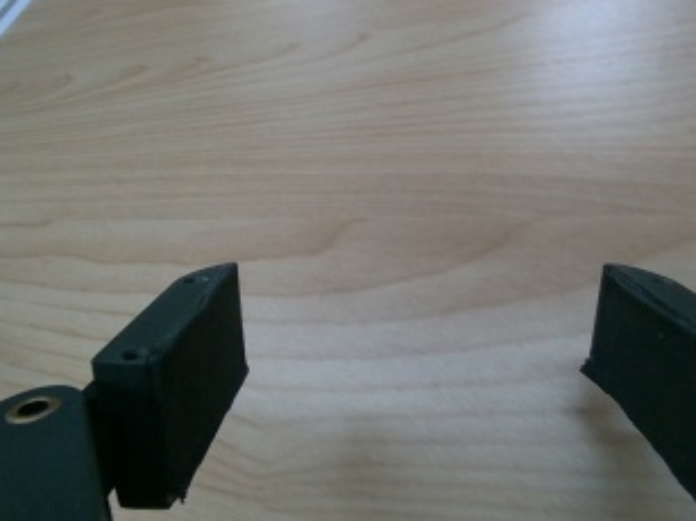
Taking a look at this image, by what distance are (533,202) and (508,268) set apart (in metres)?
0.02

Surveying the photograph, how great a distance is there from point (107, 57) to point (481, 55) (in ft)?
0.67

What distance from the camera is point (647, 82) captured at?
14.9 cm

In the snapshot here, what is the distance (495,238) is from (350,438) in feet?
0.22

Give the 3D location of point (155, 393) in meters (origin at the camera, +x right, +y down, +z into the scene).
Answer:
(-0.026, 0.018, 0.068)

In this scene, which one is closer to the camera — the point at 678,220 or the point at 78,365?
the point at 678,220

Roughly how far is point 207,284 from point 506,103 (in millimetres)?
122

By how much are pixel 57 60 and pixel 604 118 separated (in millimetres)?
290

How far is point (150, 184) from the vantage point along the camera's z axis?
202 mm

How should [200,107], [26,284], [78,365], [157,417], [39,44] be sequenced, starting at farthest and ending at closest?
[39,44], [200,107], [26,284], [78,365], [157,417]

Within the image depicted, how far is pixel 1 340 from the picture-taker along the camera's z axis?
0.18 m

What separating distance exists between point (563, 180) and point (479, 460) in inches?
3.27

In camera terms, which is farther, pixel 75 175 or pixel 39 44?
pixel 39 44

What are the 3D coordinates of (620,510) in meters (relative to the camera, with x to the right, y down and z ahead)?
(0.056, 0.051, 0.097)

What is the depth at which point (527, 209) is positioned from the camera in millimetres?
140

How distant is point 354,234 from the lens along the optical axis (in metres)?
0.16

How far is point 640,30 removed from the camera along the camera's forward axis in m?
0.16

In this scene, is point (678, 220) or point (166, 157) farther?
point (166, 157)

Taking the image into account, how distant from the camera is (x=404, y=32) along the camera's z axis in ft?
0.66

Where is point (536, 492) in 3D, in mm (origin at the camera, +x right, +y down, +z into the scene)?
(41, 50, 104)

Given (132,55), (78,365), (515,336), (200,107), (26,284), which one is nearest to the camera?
(515,336)

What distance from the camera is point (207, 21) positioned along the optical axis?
0.26 meters

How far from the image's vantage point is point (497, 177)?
0.491ft
